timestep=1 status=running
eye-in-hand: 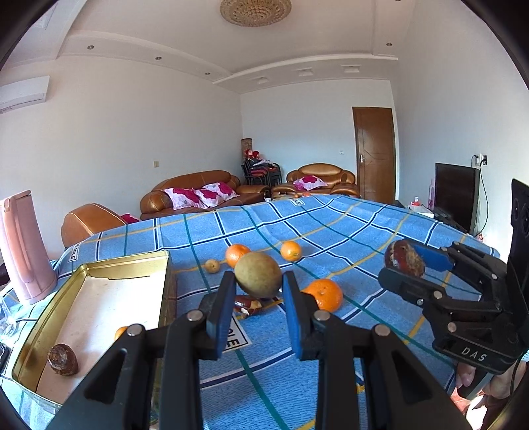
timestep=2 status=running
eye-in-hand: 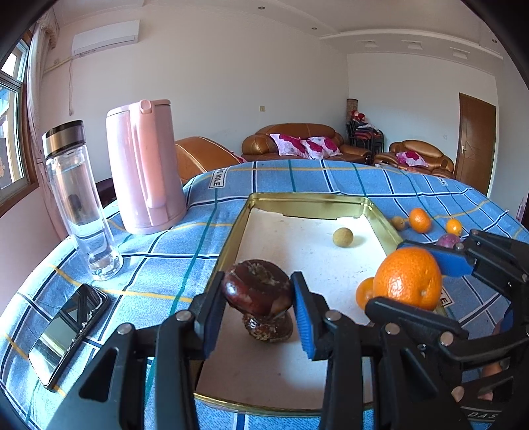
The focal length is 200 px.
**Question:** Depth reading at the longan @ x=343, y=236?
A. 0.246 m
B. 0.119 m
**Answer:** A

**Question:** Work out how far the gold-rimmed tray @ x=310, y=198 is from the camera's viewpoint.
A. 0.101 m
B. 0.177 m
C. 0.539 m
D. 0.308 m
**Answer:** D

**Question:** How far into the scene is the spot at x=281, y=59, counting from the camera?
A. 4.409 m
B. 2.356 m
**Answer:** B

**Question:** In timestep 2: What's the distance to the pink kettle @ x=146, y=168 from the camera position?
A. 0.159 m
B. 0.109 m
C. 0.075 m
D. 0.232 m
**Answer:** D

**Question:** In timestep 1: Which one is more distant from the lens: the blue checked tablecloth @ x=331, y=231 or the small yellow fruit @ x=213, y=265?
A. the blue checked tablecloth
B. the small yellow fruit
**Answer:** A

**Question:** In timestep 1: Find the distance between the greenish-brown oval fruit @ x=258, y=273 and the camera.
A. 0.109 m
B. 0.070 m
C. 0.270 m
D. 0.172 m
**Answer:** A

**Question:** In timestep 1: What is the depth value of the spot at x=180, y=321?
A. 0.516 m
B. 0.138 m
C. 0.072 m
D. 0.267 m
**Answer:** C

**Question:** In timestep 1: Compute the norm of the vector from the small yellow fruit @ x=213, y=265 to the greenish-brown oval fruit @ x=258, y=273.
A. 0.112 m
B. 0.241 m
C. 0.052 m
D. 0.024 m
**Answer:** B

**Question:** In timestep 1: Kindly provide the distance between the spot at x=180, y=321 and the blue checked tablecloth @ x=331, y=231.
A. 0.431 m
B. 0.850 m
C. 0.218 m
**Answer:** A

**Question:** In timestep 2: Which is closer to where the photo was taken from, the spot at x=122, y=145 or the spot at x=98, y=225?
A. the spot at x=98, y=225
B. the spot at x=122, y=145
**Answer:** A

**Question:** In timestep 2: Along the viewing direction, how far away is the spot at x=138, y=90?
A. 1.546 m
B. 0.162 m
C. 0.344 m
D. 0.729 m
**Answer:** A

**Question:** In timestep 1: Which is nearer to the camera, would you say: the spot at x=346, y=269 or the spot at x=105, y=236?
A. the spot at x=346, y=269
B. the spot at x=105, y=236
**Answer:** A

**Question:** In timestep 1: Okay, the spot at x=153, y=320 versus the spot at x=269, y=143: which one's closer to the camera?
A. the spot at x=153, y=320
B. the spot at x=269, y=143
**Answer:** A

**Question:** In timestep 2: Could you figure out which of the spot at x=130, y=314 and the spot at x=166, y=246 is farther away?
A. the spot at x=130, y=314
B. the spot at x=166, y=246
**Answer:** B

